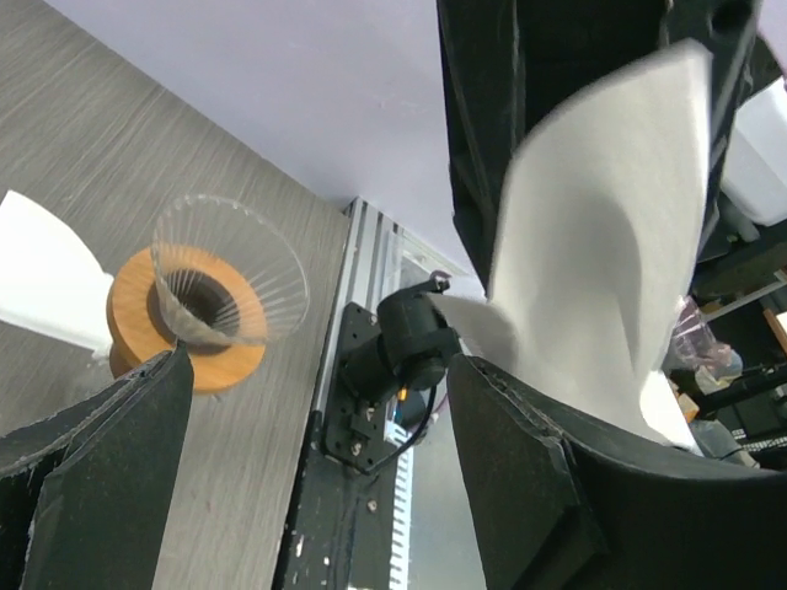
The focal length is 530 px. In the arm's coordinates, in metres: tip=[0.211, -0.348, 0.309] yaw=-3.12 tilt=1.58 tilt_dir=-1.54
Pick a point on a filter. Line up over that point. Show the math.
Filter: at (599, 246)
Spot straight below the gripper: (64, 577)
Offset right in the picture ≈ 0.025 m
Offset up in the picture ≈ -0.001 m
Picture right, in the arm's axes = (cos(yaw), sin(yaw)) = (cos(-3.12), sin(-3.12)) = (-1.000, -0.022)
Picture up, in the arm's axes = (-sin(yaw), cos(yaw)) = (0.022, -1.000)
Move = offset right * picture right + offset up * picture up = 0.025 * (-1.000, -0.022) + (-0.001) * (0.022, -1.000) = (-0.025, 0.000) m
Goal = tip + move = (0.211, -0.348) + (-0.025, 0.000) = (0.186, -0.348) m
Distance to move = sqrt((-0.025)^2 + 0.000^2) = 0.025 m
Lined up to begin with (within 0.02 m)? 0.025 >= 0.02, so no
